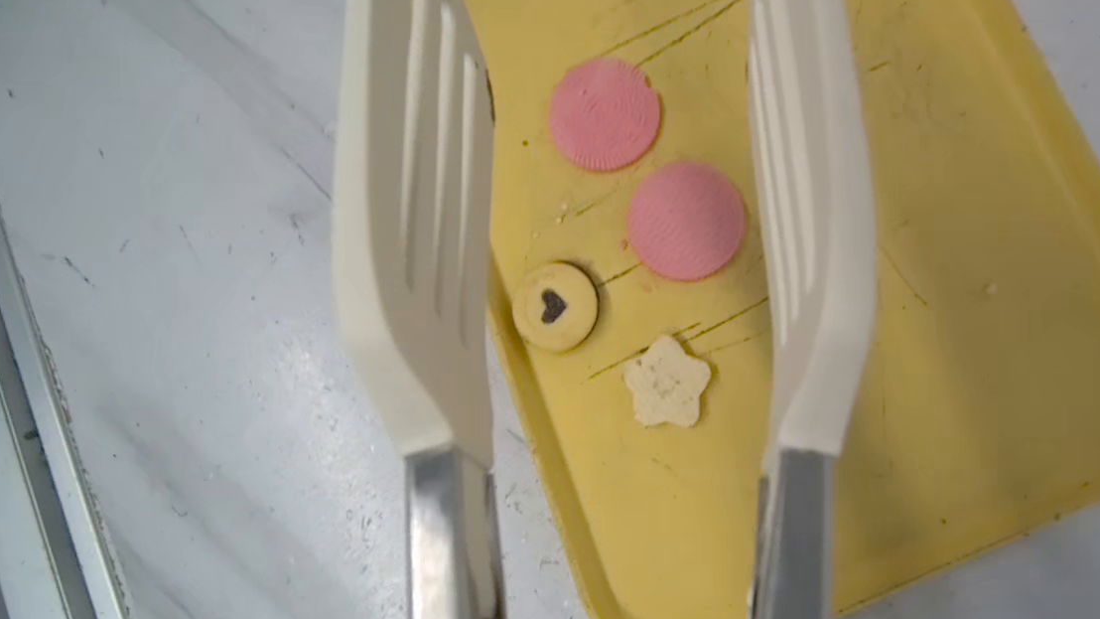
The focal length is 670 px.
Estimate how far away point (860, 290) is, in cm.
7.6
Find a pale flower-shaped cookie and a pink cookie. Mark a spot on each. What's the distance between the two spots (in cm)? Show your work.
Pale flower-shaped cookie: at (664, 377), depth ≈ 23.5 cm
Pink cookie: at (684, 212), depth ≈ 24.7 cm
Offset across the image ≈ 5.7 cm
Depth offset = 24.7 − 23.5 = 1.2 cm
Straight-line distance = √(offset across the image² + depth offset²) = √(5.7² + 1.2²) = 5.8 cm
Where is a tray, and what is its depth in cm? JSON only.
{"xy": [1035, 373], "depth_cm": 23.4}
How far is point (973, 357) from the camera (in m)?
0.237
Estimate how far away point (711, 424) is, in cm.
23.8
